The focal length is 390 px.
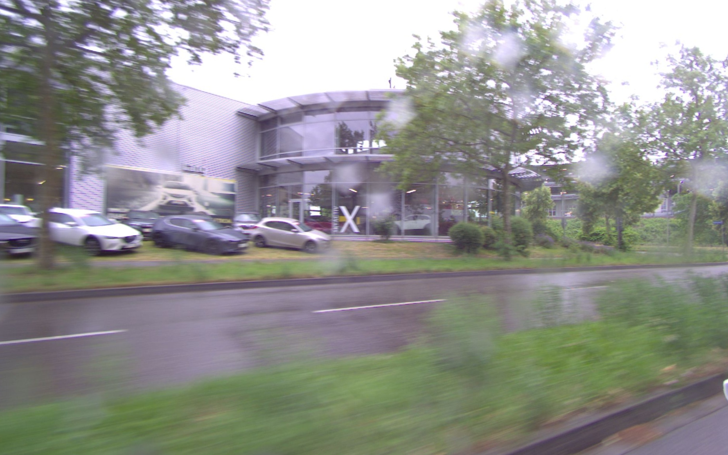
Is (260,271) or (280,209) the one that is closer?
(260,271)

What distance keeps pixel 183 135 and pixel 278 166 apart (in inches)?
249

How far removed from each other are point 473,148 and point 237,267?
12996 millimetres

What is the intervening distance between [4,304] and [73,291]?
1007 millimetres

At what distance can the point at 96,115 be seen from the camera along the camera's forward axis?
42.0 feet

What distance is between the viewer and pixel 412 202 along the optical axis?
5201 centimetres

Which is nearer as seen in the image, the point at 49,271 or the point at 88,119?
the point at 49,271

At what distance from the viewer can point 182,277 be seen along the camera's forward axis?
359 inches

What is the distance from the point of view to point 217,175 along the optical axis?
27.1 m

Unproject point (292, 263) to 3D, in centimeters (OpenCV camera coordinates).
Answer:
(-217, 104, 1177)

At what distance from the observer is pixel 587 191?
32.2m

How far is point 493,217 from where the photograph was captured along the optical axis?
79.6 ft

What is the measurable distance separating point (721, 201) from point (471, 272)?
40865mm

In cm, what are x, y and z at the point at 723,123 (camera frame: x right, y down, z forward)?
(1850, -512, 1960)

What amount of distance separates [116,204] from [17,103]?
11.6 metres

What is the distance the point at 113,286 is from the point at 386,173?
9641 mm

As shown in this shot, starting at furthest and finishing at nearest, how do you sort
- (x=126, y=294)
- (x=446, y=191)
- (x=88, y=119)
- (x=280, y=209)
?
(x=446, y=191) → (x=280, y=209) → (x=88, y=119) → (x=126, y=294)

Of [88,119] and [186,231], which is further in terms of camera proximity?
[186,231]

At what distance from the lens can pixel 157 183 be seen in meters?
24.4

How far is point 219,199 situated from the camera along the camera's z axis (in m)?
27.3

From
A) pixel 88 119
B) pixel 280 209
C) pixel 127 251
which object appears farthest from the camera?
pixel 280 209

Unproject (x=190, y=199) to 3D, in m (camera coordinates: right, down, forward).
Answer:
(-11.53, -1.80, 25.79)

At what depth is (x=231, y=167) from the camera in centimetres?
2802
